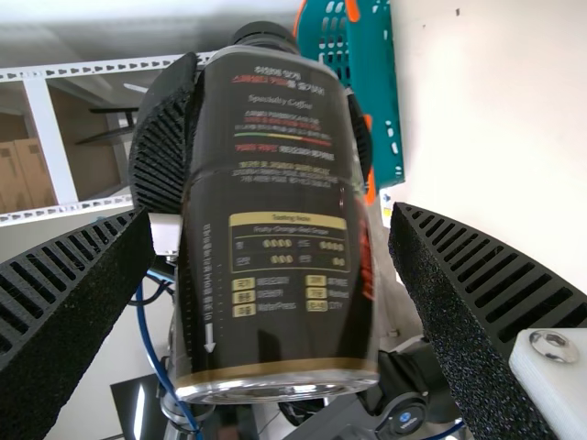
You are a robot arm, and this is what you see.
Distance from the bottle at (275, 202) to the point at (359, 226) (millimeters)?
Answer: Approximately 25 mm.
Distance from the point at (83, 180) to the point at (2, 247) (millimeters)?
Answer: Approximately 1338 mm.
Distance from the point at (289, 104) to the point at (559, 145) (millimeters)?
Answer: Approximately 304 mm.
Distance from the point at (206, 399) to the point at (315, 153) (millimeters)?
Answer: Approximately 72 mm.
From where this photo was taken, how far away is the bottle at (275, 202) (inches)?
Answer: Close to 3.5 in.
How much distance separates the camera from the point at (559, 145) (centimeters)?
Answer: Maybe 30.2 cm.
